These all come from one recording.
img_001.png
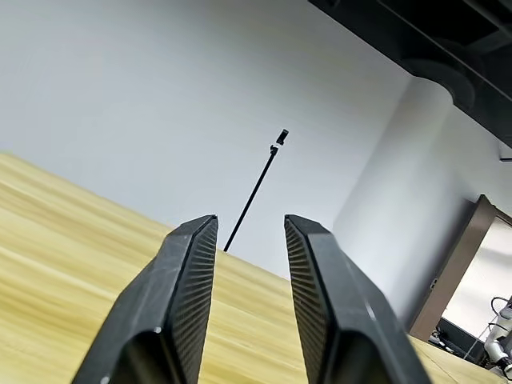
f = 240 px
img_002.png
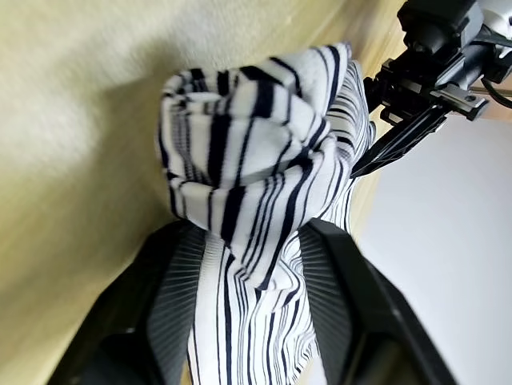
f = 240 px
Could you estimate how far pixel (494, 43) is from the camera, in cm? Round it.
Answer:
Measured from the camera, pixel (494, 43) is 18 centimeters away.
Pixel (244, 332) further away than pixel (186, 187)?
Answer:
yes
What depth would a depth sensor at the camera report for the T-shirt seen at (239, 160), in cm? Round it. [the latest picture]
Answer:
Along the camera's viewing axis, the T-shirt seen at (239, 160) is 7 centimeters out.
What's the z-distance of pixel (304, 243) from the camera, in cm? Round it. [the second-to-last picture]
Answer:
The depth of pixel (304, 243) is 7 centimeters.
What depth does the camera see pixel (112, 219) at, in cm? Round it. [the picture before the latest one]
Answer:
Along the camera's viewing axis, pixel (112, 219) is 70 centimeters out.
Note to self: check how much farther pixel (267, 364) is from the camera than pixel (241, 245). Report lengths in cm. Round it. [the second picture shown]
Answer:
The depth of pixel (267, 364) minus the depth of pixel (241, 245) comes out to 11 centimeters.
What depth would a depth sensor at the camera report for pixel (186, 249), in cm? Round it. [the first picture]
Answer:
Measured from the camera, pixel (186, 249) is 7 centimeters away.
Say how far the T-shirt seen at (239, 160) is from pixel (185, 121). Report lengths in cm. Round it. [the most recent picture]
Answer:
The Euclidean distance from the T-shirt seen at (239, 160) to pixel (185, 121) measures 2 centimeters.
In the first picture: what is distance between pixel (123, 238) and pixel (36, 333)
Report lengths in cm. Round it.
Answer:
As the crow flies, pixel (123, 238) to pixel (36, 333) is 36 centimeters.
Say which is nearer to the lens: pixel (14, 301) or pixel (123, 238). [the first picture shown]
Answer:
Of pixel (14, 301) and pixel (123, 238), the camera is closer to pixel (14, 301).
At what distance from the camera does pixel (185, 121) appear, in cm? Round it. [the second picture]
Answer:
The camera's distance to pixel (185, 121) comes out to 6 centimeters.
